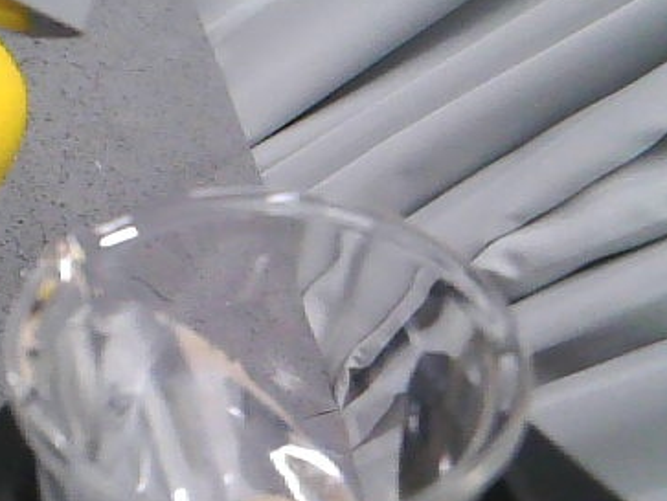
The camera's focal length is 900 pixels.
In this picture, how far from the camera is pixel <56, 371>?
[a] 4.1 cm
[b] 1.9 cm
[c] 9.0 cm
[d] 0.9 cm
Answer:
[c]
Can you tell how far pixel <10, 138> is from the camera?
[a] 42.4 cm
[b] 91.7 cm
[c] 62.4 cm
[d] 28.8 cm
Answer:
[d]
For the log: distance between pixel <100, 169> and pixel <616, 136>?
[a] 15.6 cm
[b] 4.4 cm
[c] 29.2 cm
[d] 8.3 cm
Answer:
[c]
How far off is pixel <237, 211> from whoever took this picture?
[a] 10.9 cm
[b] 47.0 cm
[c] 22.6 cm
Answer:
[a]
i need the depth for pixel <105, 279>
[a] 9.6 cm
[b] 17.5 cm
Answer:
[a]
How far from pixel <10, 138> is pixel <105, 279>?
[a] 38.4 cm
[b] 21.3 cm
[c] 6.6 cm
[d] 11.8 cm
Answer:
[b]
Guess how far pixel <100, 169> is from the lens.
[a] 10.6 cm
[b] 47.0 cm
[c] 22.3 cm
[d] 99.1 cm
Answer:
[b]
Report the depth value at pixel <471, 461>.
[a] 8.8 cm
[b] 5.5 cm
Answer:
[a]
